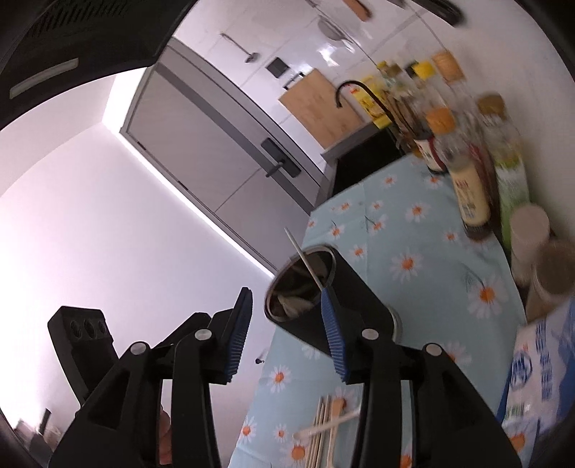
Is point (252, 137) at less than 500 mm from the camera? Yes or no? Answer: No.
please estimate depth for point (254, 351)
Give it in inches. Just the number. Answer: 61.7
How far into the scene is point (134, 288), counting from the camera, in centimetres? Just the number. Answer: 113.9
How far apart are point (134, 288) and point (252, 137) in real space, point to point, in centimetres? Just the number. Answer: 117.7
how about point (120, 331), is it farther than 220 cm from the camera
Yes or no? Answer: No.
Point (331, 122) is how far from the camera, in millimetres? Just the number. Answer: 970
